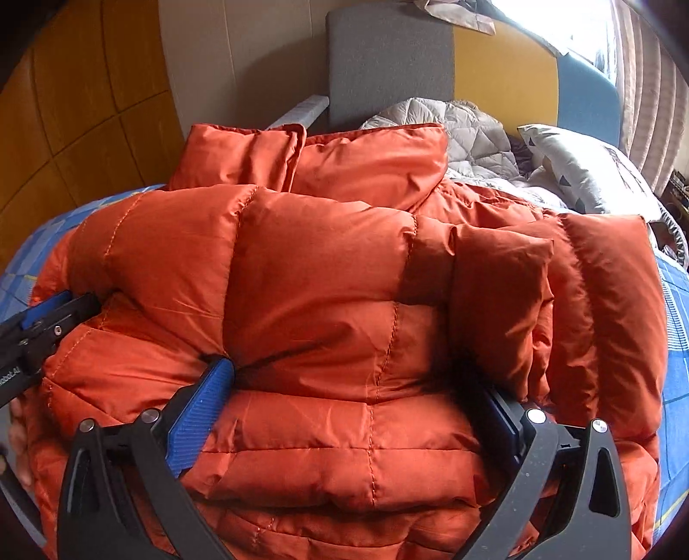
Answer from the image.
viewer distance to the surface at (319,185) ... 14.1 cm
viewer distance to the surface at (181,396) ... 7.1 cm
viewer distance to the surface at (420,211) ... 14.6 cm
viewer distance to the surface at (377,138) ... 15.5 cm
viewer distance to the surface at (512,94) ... 51.4 cm
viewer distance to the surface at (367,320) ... 9.0 cm
